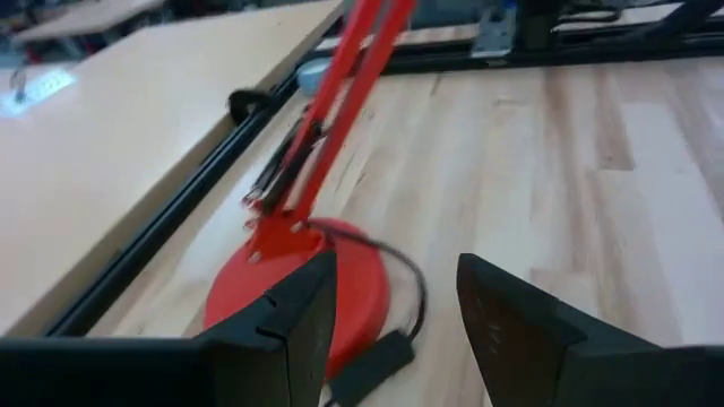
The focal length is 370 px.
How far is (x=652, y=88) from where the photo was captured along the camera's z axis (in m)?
0.427

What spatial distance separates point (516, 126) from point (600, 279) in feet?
0.715

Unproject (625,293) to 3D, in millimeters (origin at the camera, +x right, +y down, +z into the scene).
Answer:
(184, 61, 257)

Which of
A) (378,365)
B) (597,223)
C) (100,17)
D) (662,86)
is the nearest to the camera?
(378,365)

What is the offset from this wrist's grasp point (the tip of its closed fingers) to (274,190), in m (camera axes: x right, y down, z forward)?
(-0.069, -0.030, 0.129)

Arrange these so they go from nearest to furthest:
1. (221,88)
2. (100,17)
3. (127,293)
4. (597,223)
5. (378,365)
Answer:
1. (378,365)
2. (597,223)
3. (127,293)
4. (221,88)
5. (100,17)

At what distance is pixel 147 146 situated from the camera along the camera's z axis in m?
0.570

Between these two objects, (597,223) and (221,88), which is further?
(221,88)

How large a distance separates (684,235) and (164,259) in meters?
0.470

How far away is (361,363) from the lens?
9.62 inches

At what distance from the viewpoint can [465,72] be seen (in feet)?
1.815

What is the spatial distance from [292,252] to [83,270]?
27.6 centimetres

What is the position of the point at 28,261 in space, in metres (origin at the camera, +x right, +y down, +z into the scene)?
(-0.388, 0.063, 0.418)

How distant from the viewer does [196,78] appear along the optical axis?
0.757 metres

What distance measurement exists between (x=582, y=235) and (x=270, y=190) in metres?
0.250

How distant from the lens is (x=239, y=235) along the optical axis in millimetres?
386

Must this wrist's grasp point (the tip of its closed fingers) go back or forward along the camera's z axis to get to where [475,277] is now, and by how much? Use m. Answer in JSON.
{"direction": "back", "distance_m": 0.021}

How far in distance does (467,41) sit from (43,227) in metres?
0.648

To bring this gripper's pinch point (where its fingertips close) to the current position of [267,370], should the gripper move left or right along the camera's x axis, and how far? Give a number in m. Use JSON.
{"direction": "left", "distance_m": 0.024}

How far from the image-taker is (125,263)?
14.47 inches

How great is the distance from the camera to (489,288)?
8.2cm

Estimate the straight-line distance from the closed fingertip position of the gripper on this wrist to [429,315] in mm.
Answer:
182

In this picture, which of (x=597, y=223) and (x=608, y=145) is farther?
(x=608, y=145)

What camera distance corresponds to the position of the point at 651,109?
400mm

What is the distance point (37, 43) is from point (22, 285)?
9.543ft

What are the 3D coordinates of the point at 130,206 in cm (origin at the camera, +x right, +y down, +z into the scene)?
(-29.4, -0.1, 45.7)
